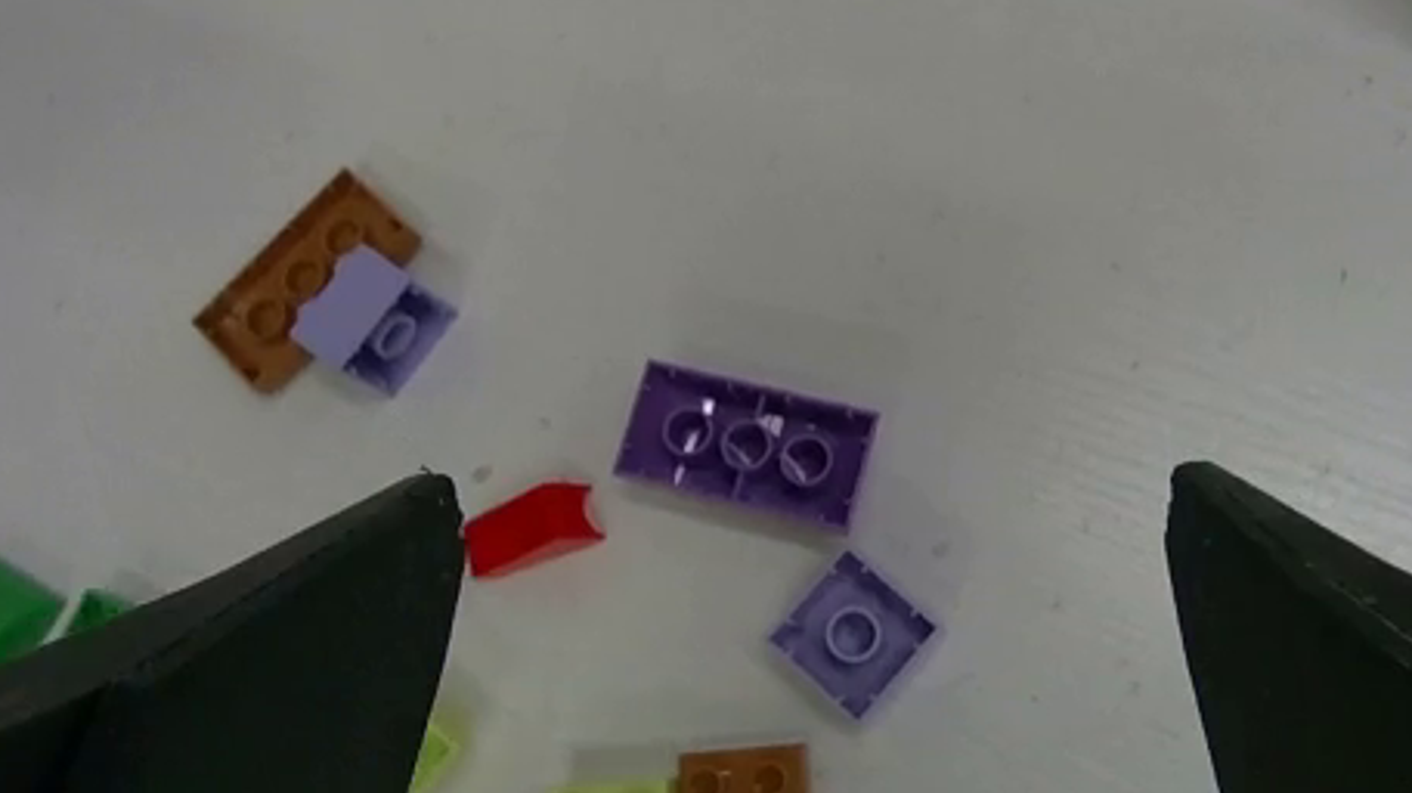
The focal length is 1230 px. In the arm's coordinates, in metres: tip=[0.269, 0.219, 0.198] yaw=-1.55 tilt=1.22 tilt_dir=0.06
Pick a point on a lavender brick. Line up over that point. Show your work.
Lavender brick: at (853, 636)
Going straight down, the gripper lands at: (920, 636)
Error right in the image: about -0.017 m
Error up in the image: about 0.000 m
Image right, in the arm's axes = (cos(yaw), sin(yaw)) = (cos(-1.55), sin(-1.55)) = (0.021, -1.000)
Image up, in the arm's axes = (-sin(yaw), cos(yaw)) = (1.000, 0.021)
Move = error right * image right + error up * image up = -0.017 * (0.021, -1.000) + 0.000 * (1.000, 0.021) = (0.000, 0.017) m
New position = tip + move = (0.269, 0.219) + (0.000, 0.017) = (0.269, 0.236) m
Length of the move = sqrt(0.000^2 + 0.017^2) = 0.017 m
Lined up before moving (within 0.02 m)? 0.017 < 0.02, so yes
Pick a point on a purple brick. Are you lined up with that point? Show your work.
Purple brick: at (741, 444)
Going straight down, the gripper lands at: (920, 636)
Error right in the image: about -0.046 m
Error up in the image: about 0.051 m
Image right, in the arm's axes = (cos(yaw), sin(yaw)) = (cos(-1.55), sin(-1.55)) = (0.021, -1.000)
Image up, in the arm's axes = (-sin(yaw), cos(yaw)) = (1.000, 0.021)
Move = error right * image right + error up * image up = -0.046 * (0.021, -1.000) + 0.051 * (1.000, 0.021) = (0.050, 0.047) m
New position = tip + move = (0.269, 0.219) + (0.050, 0.047) = (0.319, 0.266) m
Length of the move = sqrt(0.050^2 + 0.047^2) = 0.069 m
Lined up (within 0.02 m)? 0.069 >= 0.02, so no
